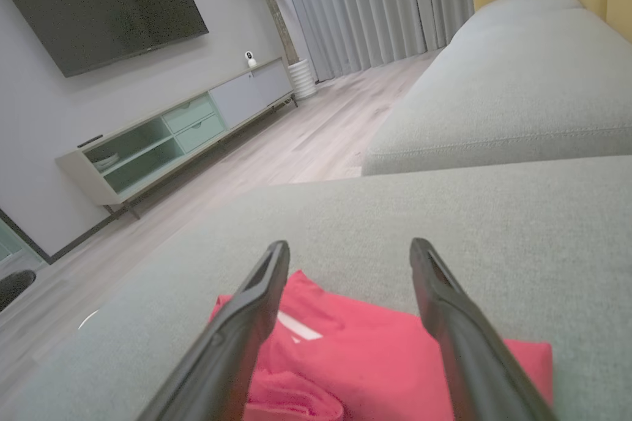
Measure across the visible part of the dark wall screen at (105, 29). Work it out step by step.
True size ≈ 120.9 cm
Endpoints: (32, 29), (207, 29)
Size in pixels = 207 - 32 = 175 px
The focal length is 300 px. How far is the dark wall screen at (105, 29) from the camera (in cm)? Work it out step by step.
Depth = focal length × true size / size in pixels = 300 × 120.9 / 175 = 207.3 cm
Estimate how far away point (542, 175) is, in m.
0.32
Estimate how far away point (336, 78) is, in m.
4.01
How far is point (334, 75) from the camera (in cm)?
403.5
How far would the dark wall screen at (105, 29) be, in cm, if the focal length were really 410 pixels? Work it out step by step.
Depth = focal length × true size / size in pixels = 410 × 120.9 / 175 = 283.3 cm
